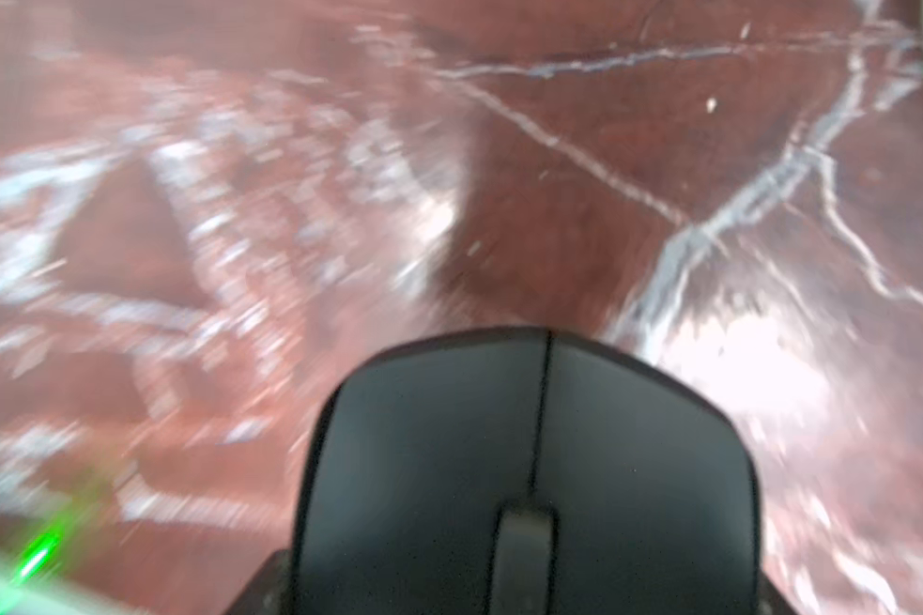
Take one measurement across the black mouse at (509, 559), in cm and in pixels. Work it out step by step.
Actual size ≈ 5.4 cm
Opposite edges: (292, 559), (758, 559)
Size in pixels = 758 - 292 = 466 px
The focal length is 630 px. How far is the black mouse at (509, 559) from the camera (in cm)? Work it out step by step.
Depth = focal length * actual size / size in pixels = 630 * 5.4 / 466 = 7.3 cm
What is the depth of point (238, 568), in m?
0.167
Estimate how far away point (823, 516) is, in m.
0.135
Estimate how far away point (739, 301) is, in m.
0.122
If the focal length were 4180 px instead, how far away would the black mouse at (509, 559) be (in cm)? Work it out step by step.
Depth = focal length * actual size / size in pixels = 4180 * 5.4 / 466 = 48.4 cm
